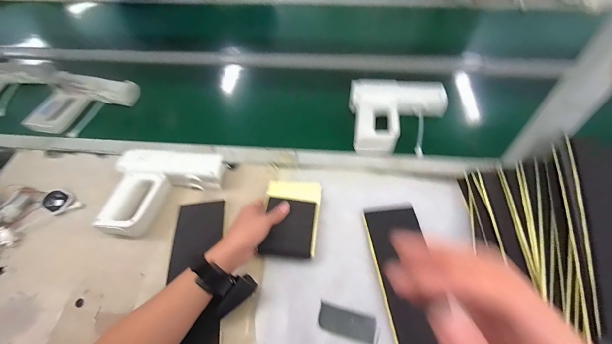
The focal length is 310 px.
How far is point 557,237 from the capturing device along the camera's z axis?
1.411ft

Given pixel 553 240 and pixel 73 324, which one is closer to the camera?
pixel 553 240

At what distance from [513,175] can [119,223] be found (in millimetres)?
691

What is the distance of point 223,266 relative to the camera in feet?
1.494

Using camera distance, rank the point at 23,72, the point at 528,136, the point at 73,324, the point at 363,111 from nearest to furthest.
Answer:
the point at 73,324 < the point at 528,136 < the point at 363,111 < the point at 23,72

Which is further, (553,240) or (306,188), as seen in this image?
(306,188)

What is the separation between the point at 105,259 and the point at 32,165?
1.090ft

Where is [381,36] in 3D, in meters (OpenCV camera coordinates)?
(0.288, -0.521, 1.185)

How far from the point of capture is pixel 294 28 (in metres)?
1.239

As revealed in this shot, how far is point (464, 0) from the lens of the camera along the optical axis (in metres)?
1.053

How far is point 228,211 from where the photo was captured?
1.923ft

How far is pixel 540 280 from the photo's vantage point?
0.414 metres

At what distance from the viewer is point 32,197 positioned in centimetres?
62.0

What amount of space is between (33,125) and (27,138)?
0.035 meters

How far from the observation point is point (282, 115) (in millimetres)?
1002

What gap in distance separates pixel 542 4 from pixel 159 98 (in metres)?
1.240

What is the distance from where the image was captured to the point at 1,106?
78.4 centimetres

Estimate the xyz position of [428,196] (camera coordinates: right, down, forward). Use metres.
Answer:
(0.224, 0.046, 0.565)

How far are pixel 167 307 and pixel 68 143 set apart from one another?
0.539 meters

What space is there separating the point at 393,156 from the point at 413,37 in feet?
2.220

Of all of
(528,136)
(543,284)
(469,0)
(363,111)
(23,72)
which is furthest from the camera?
(469,0)

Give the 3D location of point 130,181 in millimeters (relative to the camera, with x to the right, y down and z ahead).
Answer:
(-345, 18, 591)
